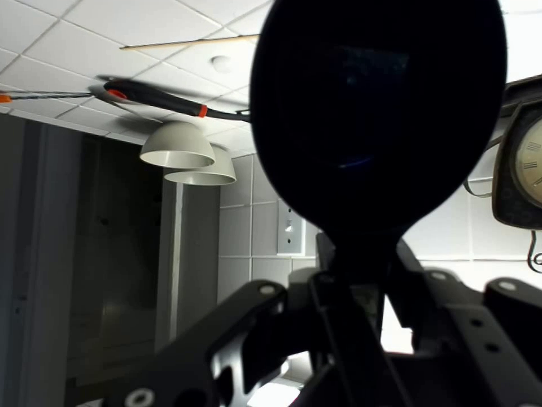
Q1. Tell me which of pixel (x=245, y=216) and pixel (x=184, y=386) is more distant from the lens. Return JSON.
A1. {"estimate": "pixel (x=245, y=216)"}

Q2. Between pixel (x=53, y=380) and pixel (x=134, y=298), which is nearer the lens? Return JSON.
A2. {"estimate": "pixel (x=53, y=380)"}

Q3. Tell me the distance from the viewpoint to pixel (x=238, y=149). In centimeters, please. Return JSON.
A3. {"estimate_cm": 89.4}

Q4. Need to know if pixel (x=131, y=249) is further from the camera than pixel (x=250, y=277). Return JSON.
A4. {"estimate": true}

